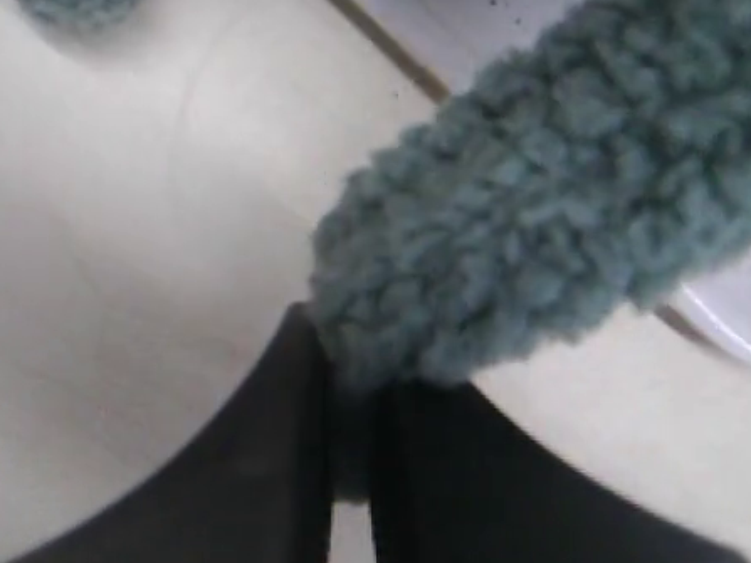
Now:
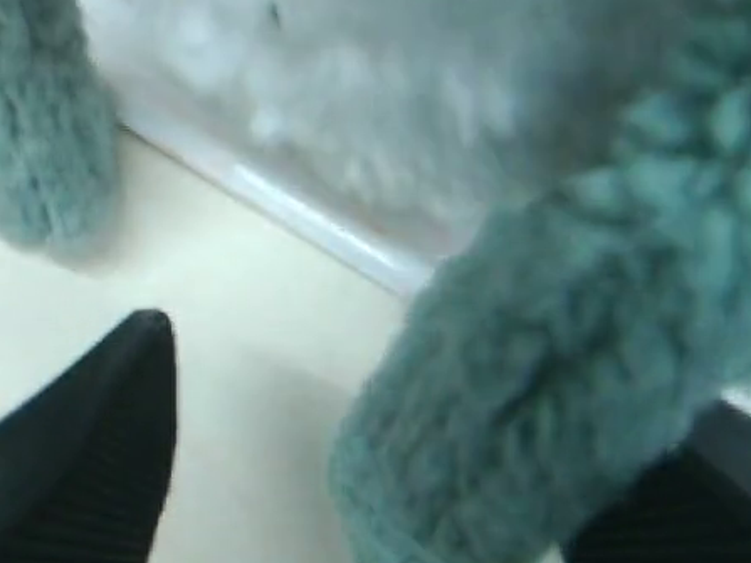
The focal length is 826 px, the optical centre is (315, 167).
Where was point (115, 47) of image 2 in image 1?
out of view
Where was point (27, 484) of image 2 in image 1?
on the gripper
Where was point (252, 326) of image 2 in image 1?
[150, 67]
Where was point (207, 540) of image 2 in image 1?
[42, 269]
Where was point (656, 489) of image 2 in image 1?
on the gripper
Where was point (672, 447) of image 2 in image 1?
on the gripper
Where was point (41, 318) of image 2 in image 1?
out of view
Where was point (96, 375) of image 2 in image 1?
on the gripper
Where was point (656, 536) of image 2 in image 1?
on the gripper
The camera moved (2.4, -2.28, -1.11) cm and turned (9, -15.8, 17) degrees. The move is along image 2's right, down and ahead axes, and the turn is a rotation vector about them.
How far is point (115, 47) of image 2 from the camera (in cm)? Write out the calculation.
Same point in image 1: out of view, so can't triangulate
Depth by eye ~ 18.2 cm
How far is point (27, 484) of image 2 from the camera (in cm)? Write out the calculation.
Same point in image 1: it moves with the camera, so can't triangulate
Depth by eye ~ 7.2 cm
